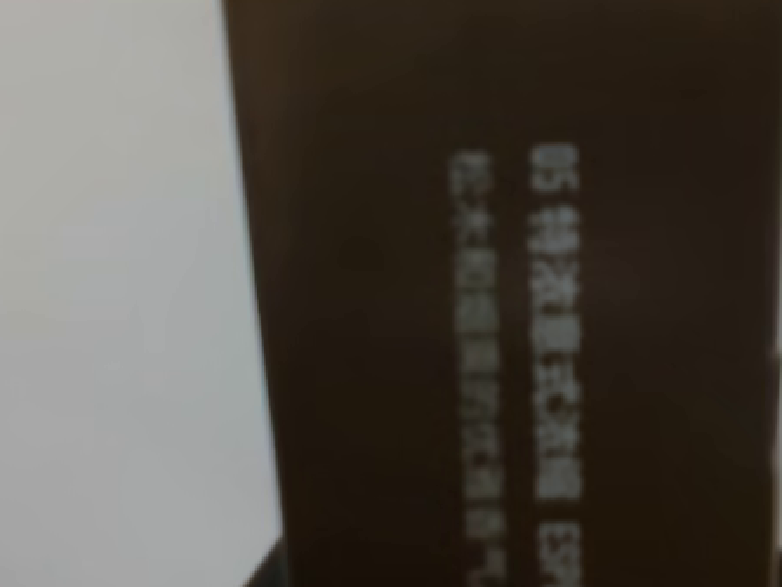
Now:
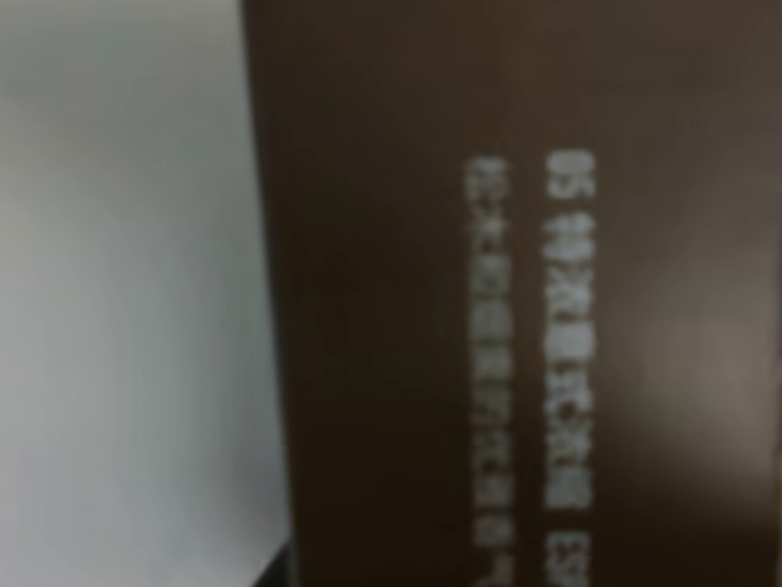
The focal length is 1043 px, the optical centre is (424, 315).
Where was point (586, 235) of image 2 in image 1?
moved
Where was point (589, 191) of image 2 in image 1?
moved
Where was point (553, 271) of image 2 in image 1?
moved
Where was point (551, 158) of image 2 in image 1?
moved
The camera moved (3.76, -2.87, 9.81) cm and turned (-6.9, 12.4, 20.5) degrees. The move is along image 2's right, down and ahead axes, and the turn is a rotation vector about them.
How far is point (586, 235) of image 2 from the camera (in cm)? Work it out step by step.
In image 1: it moved, so can't triangulate
Depth ≈ 7.3 cm
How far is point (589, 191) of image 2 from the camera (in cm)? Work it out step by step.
In image 1: it moved, so can't triangulate
Depth ≈ 7.2 cm
